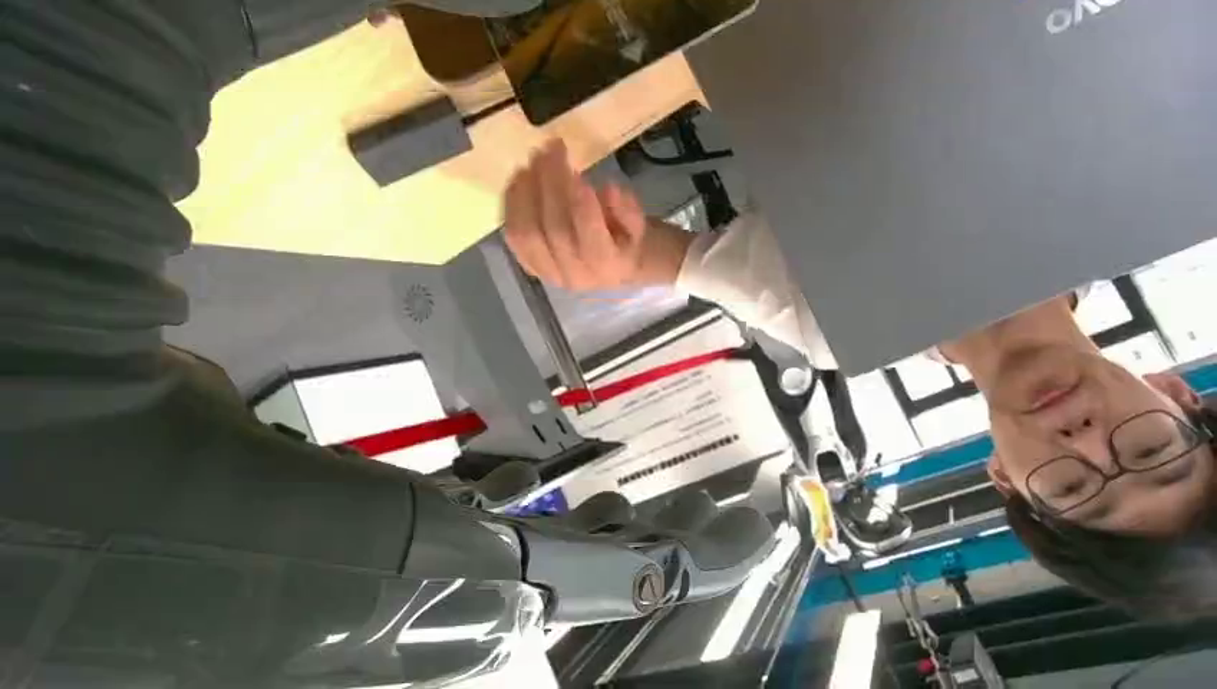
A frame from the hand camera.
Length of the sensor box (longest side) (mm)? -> 68 mm
